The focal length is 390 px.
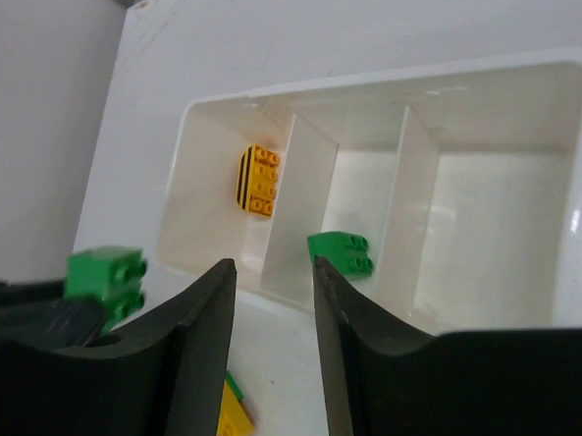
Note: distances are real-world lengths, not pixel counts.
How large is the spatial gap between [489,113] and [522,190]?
2.34 inches

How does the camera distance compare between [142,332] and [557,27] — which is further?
[557,27]

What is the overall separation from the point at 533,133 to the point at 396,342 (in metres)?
0.202

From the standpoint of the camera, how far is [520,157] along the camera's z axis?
241 millimetres

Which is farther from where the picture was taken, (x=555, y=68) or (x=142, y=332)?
(x=555, y=68)

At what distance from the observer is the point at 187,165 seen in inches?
12.93

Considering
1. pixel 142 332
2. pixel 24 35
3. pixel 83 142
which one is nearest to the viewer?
pixel 142 332

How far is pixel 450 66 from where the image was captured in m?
0.185

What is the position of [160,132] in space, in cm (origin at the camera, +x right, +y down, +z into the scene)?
(-17.7, -11.6, 52.1)

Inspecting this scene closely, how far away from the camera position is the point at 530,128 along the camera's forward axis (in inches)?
8.43

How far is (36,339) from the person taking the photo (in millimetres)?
152

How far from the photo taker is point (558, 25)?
0.244 metres

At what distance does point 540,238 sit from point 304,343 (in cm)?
18.7

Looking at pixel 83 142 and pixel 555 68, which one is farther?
pixel 83 142

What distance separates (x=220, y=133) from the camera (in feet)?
1.131

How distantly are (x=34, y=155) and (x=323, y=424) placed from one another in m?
0.629

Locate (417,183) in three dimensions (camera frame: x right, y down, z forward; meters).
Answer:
(0.080, -0.022, 0.245)

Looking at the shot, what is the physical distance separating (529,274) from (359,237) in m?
0.109

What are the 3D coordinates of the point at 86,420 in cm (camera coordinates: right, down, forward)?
(-2.5, 2.5, 4.7)

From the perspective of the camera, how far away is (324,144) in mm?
309

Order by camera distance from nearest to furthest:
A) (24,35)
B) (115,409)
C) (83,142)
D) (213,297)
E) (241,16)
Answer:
(115,409) → (213,297) → (241,16) → (24,35) → (83,142)

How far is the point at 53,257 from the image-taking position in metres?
0.676

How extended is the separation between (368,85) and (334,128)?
7.6 centimetres
